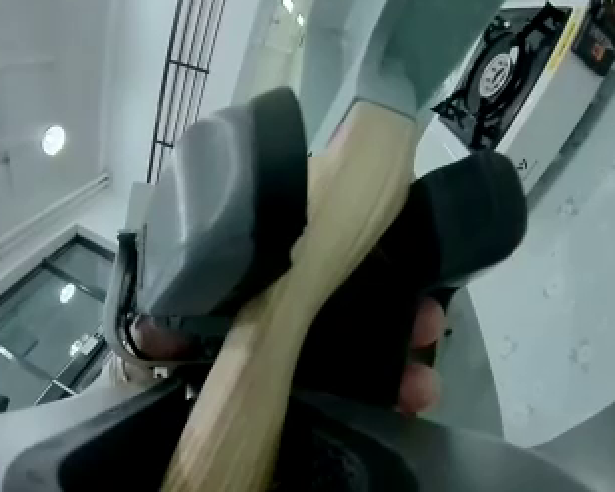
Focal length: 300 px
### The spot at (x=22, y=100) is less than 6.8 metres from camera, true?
yes

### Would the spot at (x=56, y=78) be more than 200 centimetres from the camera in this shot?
yes

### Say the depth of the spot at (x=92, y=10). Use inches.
140.0

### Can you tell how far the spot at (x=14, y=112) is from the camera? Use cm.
316.7

